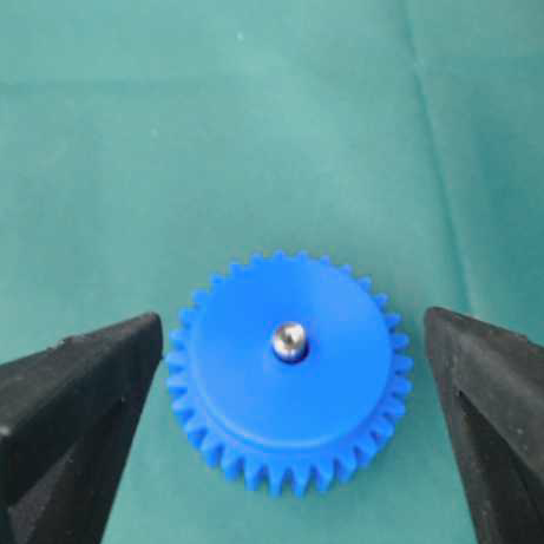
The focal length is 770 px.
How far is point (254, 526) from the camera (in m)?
0.29
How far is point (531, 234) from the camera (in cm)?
33.7
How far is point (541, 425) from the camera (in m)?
0.10
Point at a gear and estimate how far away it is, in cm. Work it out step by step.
Position in the image: (288, 372)
Edges: (193, 445), (386, 297)
Span in pixels = √((386 - 193)² + (445 - 297)²) = 243 px
True span ≈ 9.1 cm
Distance from the camera = focal length × true span / span in pixels = 770 × 9.1 / 243 = 28.8 cm
